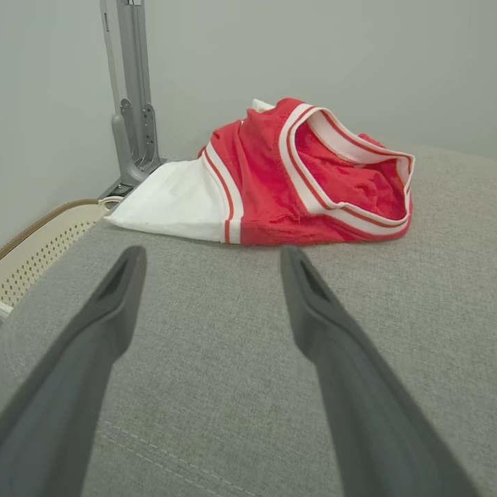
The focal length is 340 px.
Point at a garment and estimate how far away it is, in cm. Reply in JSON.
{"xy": [299, 179], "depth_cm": 27.6}
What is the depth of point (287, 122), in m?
0.294
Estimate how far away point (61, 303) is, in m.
0.261
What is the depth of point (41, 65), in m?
0.584
